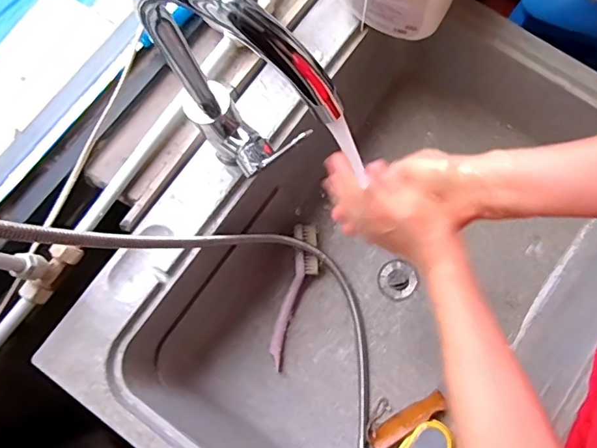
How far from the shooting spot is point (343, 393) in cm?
73.2

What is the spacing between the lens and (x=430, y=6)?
0.527 m

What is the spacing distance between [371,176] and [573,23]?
0.397 meters

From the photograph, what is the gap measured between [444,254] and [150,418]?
0.391 m

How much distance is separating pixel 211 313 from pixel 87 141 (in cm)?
29.7

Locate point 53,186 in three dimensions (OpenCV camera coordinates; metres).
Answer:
(-0.294, -0.046, 0.623)

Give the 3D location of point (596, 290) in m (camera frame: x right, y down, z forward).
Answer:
(0.390, 0.087, 0.583)

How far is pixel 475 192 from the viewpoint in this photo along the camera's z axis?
0.414m

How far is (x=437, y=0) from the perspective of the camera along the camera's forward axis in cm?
51.4

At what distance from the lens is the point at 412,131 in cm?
81.3

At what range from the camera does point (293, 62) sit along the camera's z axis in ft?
0.970

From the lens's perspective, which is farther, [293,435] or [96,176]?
[293,435]

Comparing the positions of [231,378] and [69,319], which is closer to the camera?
[69,319]

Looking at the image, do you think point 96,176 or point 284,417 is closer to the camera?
point 96,176

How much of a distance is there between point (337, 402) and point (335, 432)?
0.042 metres

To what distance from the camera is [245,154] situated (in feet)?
1.760

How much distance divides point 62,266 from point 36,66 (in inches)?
11.43

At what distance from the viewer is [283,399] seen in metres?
0.728

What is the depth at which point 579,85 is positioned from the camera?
0.578 meters

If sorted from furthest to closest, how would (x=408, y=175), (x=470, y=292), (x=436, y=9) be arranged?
(x=436, y=9), (x=408, y=175), (x=470, y=292)

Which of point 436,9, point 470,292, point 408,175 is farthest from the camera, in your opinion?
point 436,9

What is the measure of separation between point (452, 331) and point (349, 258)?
383 mm

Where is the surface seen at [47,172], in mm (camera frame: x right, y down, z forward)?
(-299, -62, 619)
